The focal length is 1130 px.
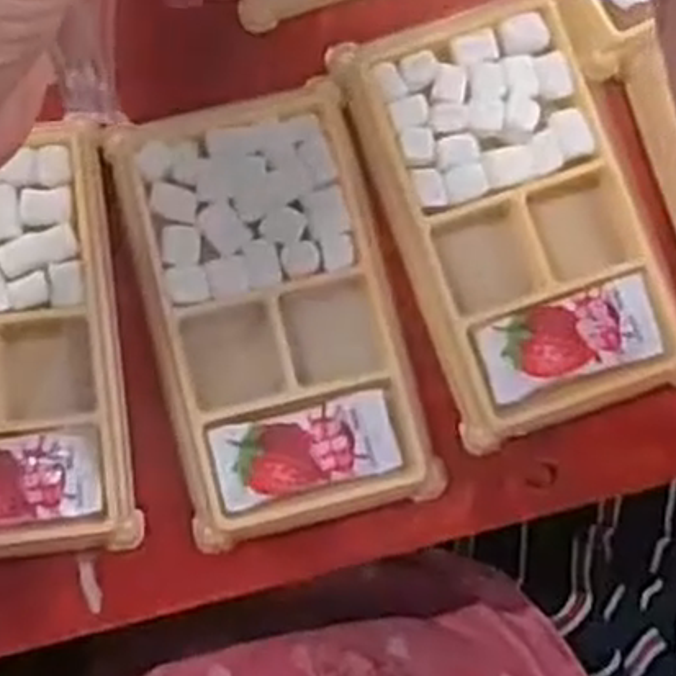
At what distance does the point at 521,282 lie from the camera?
380 mm

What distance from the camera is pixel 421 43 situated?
36.8cm

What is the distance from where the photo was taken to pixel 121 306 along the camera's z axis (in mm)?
364

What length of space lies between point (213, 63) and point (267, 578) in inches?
6.71

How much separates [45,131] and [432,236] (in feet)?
0.43

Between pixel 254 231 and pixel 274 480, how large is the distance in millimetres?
79

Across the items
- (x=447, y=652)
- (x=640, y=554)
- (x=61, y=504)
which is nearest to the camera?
(x=61, y=504)

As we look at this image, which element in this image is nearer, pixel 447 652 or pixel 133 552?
pixel 133 552

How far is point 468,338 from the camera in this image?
0.37m

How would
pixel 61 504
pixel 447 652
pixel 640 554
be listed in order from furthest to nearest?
pixel 640 554 → pixel 447 652 → pixel 61 504

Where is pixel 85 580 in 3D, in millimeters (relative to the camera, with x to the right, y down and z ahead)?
(-81, 77, 361)

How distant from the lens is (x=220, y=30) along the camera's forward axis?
0.37 metres

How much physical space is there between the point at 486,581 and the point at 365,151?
0.25 m

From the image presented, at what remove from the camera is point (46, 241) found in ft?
1.16

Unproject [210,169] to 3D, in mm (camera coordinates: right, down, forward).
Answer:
(-41, -55, 359)

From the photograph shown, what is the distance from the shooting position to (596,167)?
0.38 metres

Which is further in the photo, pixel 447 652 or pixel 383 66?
pixel 447 652

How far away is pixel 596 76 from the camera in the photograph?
0.38 m

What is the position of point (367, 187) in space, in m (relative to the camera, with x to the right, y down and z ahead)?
(0.009, -0.050, 0.373)

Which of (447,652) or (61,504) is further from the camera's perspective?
(447,652)

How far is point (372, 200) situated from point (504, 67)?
0.06 m

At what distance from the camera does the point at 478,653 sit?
472 millimetres

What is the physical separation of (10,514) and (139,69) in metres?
0.15
